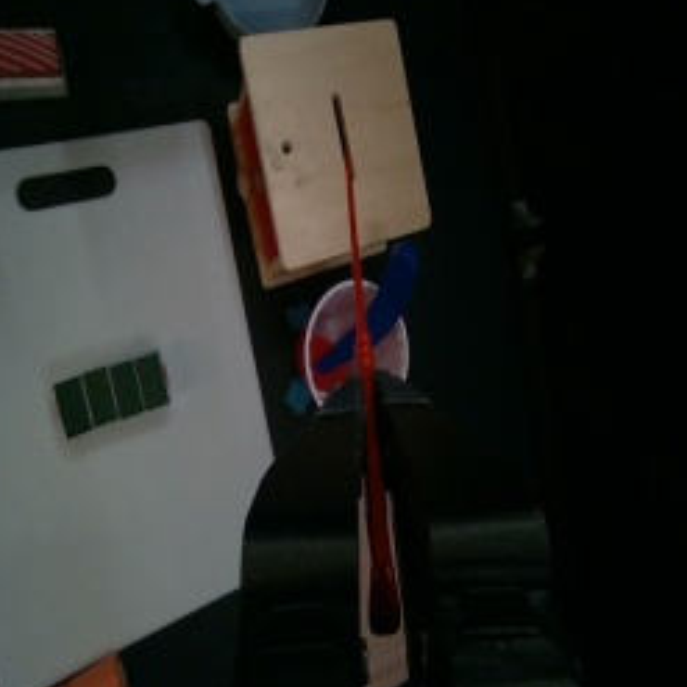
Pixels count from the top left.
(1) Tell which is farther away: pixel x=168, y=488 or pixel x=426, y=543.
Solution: It would be pixel x=168, y=488.
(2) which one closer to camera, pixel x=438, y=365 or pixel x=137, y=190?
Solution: It's pixel x=137, y=190.
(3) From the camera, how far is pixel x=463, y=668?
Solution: Roughly 6.6 cm from the viewpoint.
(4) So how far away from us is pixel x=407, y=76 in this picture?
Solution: It's 53.7 cm away.
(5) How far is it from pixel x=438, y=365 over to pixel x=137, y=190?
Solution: Estimated: 36.9 cm.
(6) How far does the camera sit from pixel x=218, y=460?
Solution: Depth: 45.3 cm.
